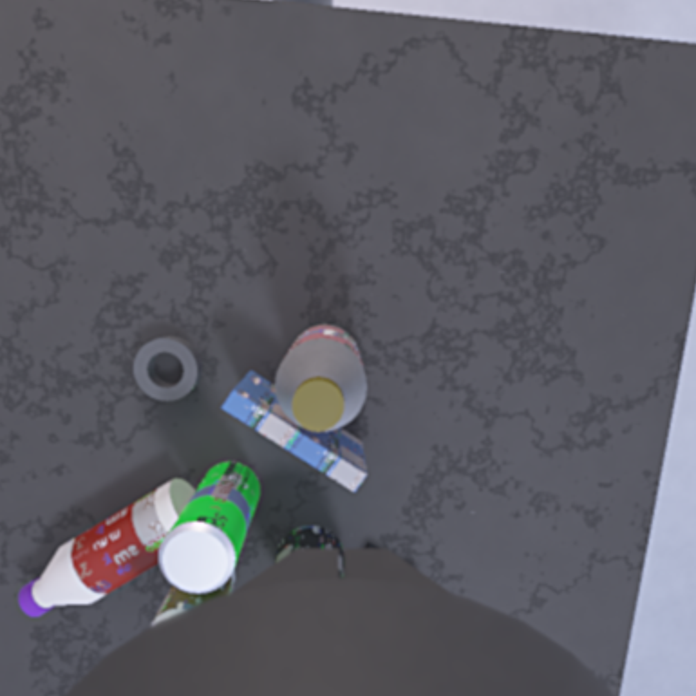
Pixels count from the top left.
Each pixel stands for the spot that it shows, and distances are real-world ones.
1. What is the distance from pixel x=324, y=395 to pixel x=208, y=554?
15.6 cm
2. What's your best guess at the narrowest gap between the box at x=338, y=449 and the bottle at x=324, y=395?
1.5 cm
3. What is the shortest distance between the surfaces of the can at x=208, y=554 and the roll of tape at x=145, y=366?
7.2 cm
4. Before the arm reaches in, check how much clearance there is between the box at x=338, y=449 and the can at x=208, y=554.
6.1 cm
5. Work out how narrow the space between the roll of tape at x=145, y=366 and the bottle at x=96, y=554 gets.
7.1 cm
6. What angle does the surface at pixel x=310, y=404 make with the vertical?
90°
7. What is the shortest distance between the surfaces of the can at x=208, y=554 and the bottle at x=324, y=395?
9.3 cm
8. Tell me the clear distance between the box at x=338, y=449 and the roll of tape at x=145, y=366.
3.7 cm
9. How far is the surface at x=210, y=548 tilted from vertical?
89°
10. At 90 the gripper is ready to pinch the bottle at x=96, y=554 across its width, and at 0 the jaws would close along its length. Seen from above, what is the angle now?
31°
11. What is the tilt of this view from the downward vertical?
7°
